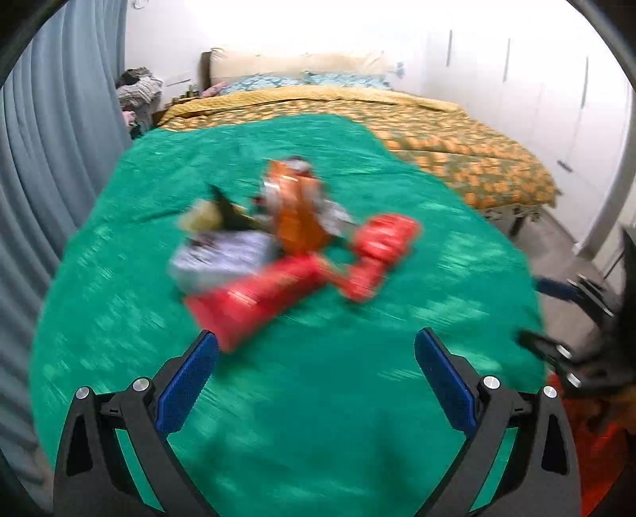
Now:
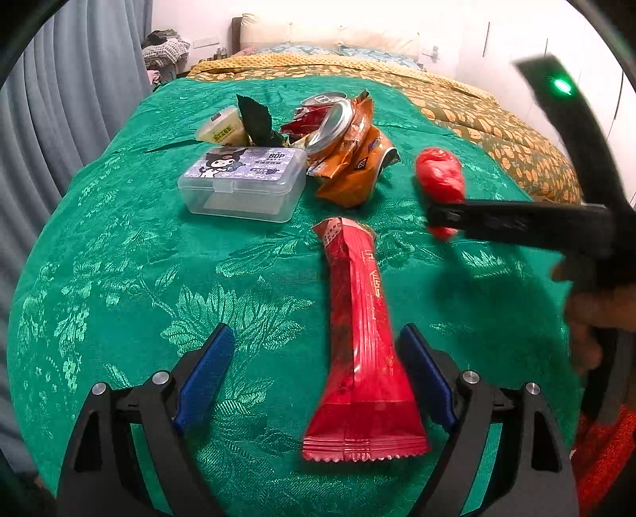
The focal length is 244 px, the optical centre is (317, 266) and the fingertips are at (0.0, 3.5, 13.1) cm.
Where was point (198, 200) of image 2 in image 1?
[186, 285]
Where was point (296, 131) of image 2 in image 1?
[261, 202]
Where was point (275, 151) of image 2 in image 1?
[242, 238]
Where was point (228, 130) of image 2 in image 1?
[206, 222]
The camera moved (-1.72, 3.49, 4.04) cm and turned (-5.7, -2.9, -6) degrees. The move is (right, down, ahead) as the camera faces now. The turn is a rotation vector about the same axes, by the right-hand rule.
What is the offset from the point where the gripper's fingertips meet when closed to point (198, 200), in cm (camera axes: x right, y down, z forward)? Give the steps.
Match in image 1: (186, 285)
Lens distortion: too large to triangulate
Depth ~ 16.3 cm
Right of the camera ~ -9.0 cm
Down from the camera ~ -4.9 cm
From the fingertips = (right, down, depth) - fingertips = (-9.0, -4.9, 16.3) - (0.0, 3.5, 13.1) = (-9.0, -8.4, 3.2) cm
Between the fingers? no
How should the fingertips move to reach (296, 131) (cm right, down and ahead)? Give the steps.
Match in image 1: (261, 202)
Lens distortion: too large to triangulate
Depth ~ 23.8 cm
Right of the camera ~ -2.3 cm
Down from the camera ~ -14.8 cm
From the fingertips = (right, down, depth) - fingertips = (-2.3, -14.8, 23.8) - (0.0, 3.5, 13.1) = (-2.3, -18.3, 10.7) cm
Between the fingers? no
